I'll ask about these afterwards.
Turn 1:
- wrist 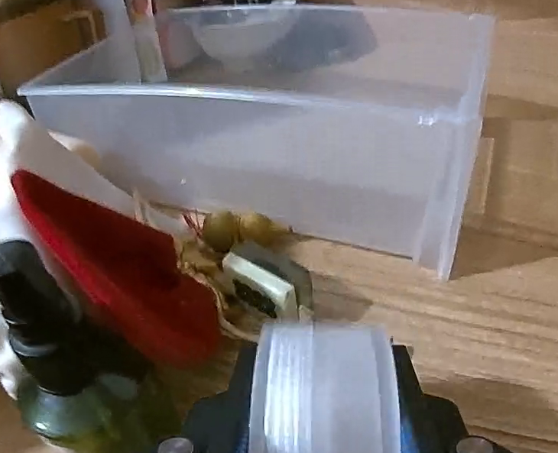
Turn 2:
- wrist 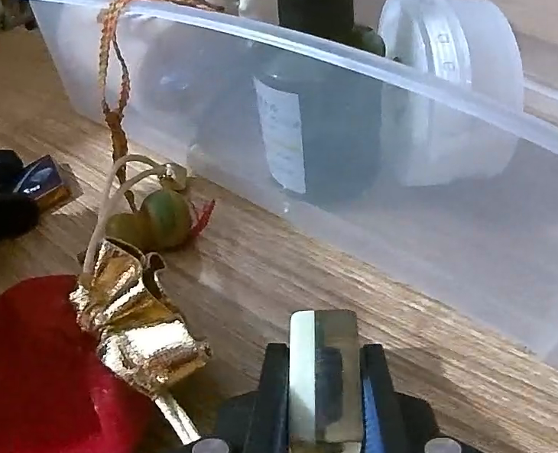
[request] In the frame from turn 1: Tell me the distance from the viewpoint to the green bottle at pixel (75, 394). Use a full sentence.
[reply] The depth of the green bottle at pixel (75, 394) is 111 millimetres.
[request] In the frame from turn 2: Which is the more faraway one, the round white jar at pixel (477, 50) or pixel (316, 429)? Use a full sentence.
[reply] Between the round white jar at pixel (477, 50) and pixel (316, 429), the more distant from the lens is the round white jar at pixel (477, 50).
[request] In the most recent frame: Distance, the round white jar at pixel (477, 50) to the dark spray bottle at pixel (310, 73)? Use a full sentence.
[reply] Going straight from the round white jar at pixel (477, 50) to the dark spray bottle at pixel (310, 73) covers 52 millimetres.
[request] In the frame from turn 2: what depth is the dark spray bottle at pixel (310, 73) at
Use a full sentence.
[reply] Seen from the camera, the dark spray bottle at pixel (310, 73) lies at a depth of 104 millimetres.
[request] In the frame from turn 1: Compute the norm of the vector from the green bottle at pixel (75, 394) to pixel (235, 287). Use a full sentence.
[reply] The direct distance between the green bottle at pixel (75, 394) and pixel (235, 287) works out to 89 millimetres.
